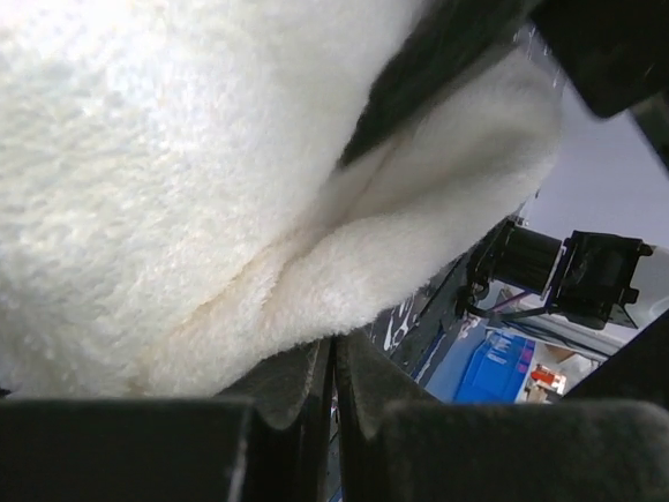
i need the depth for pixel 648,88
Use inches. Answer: 5.2 inches.
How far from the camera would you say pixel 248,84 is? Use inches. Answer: 3.4 inches, roughly.
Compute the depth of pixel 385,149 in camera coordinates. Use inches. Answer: Depth: 5.8 inches.
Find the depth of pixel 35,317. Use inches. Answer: About 2.5 inches.
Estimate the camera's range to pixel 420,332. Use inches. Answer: The camera is 14.2 inches from pixel 420,332.
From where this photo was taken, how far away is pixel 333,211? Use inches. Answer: Around 5.3 inches.
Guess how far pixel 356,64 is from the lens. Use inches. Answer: Roughly 4.5 inches from the viewpoint.
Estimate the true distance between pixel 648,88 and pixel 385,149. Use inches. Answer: 2.9 inches or so.
